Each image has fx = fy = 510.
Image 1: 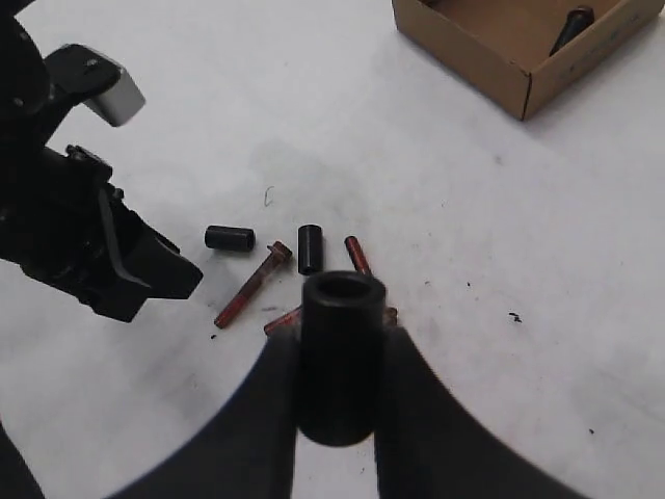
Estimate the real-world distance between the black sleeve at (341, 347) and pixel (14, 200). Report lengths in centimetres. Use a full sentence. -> Taking depth into account, the black sleeve at (341, 347) and pixel (14, 200) are 20.7 cm apart.
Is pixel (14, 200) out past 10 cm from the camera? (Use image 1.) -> yes
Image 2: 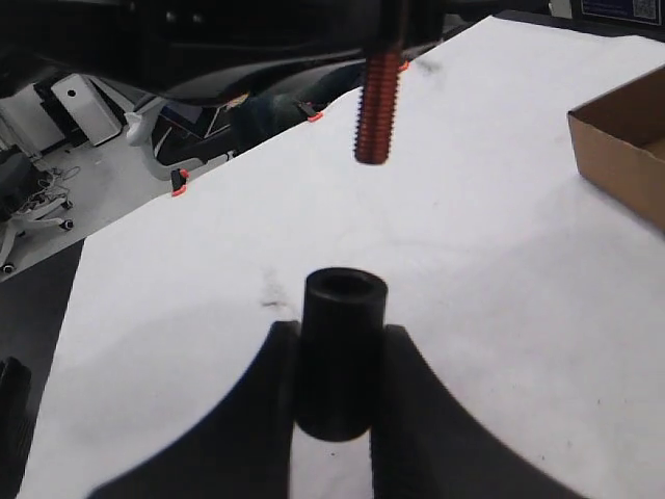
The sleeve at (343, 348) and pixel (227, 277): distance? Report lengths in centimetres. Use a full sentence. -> Between the sleeve at (343, 348) and pixel (227, 277), the distance is 35.3 cm.
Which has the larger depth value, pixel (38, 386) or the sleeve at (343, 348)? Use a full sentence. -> From the camera's viewpoint, the farther of pixel (38, 386) and the sleeve at (343, 348) is pixel (38, 386).
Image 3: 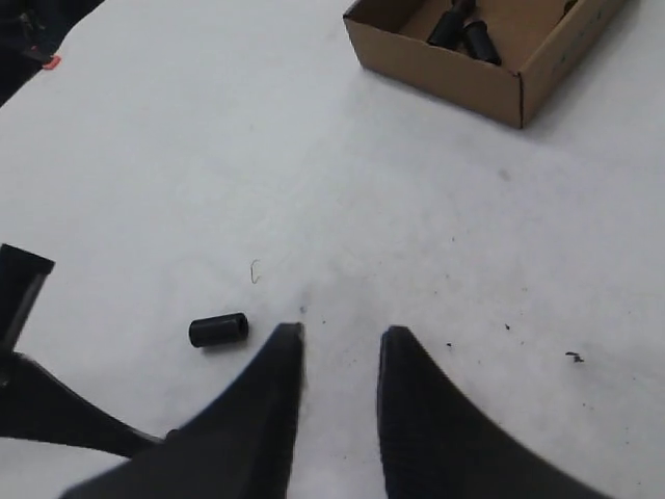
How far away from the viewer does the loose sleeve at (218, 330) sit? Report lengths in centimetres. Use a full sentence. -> The estimated depth of the loose sleeve at (218, 330) from the camera is 32.5 cm.
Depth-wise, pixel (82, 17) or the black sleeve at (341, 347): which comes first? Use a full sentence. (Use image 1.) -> Between pixel (82, 17) and the black sleeve at (341, 347), the one closer to the camera is the black sleeve at (341, 347).
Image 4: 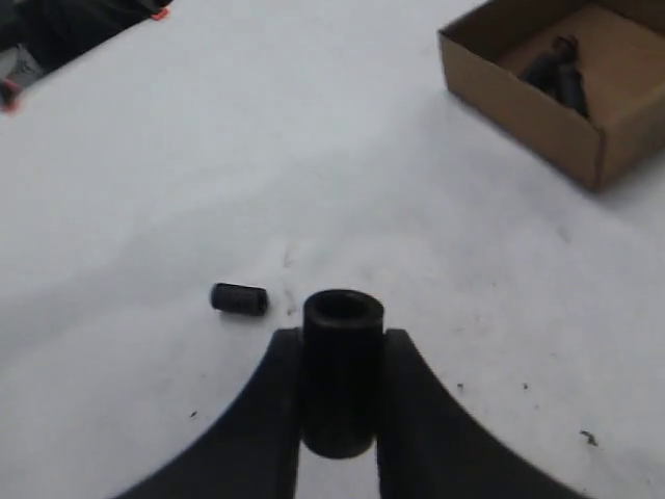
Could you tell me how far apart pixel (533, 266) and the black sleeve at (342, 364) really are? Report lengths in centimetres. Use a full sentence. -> In the real scene, pixel (533, 266) and the black sleeve at (342, 364) are separated by 24.1 cm, point to point.
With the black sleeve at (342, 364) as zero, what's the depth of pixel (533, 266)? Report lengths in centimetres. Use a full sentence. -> Taking the black sleeve at (342, 364) as the reference, pixel (533, 266) is farther away by 21.0 cm.
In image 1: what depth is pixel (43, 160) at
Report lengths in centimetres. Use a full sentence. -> The camera sees pixel (43, 160) at a depth of 24.8 cm.
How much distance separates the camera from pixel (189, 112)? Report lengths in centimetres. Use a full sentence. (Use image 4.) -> The distance between the lens and pixel (189, 112) is 50.0 cm.
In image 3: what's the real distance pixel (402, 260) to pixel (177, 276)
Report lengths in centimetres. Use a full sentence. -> The Euclidean distance from pixel (402, 260) to pixel (177, 276) measures 17.2 cm.
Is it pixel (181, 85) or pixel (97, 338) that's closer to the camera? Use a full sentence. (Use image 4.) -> When pixel (181, 85) and pixel (97, 338) are compared by distance to the camera, the closer is pixel (97, 338).
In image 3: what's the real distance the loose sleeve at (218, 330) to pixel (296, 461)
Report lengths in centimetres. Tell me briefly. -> Straight-line distance, the loose sleeve at (218, 330) to pixel (296, 461): 9.2 cm.
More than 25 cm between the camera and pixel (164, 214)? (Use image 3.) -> yes
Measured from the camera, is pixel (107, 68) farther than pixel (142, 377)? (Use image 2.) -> no
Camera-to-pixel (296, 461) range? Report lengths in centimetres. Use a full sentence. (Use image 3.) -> Pixel (296, 461) appears at a camera distance of 28.8 cm.
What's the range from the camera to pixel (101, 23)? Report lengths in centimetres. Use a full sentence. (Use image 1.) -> Seen from the camera, pixel (101, 23) lies at a depth of 54.3 cm.
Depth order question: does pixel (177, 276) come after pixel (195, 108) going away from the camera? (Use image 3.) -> no
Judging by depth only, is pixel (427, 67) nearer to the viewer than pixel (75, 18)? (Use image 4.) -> yes
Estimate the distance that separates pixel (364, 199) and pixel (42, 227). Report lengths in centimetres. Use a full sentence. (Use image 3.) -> The Euclidean distance from pixel (364, 199) to pixel (42, 227) measures 30.2 cm.
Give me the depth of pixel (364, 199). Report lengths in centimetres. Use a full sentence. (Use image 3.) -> Judging by eye, pixel (364, 199) is 35.8 cm from the camera.
